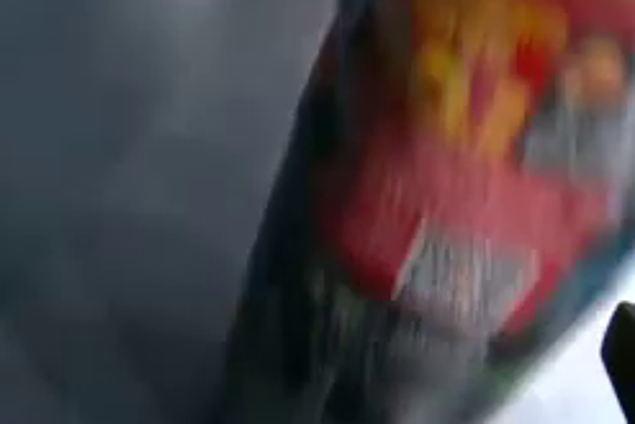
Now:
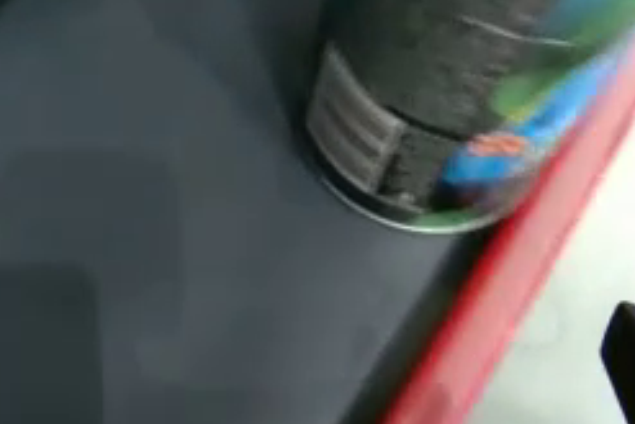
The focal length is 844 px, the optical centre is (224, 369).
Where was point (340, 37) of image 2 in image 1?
out of view
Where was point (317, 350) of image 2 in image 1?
out of view
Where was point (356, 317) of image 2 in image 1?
out of view
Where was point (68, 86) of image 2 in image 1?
out of view
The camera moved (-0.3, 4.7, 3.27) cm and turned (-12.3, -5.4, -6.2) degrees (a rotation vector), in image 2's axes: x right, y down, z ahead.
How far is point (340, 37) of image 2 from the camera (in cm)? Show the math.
Same point in image 1: out of view, so can't triangulate
Depth by eye ≈ 17.5 cm
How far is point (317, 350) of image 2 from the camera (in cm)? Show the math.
Same point in image 1: out of view, so can't triangulate
Depth by eye ≈ 20.7 cm
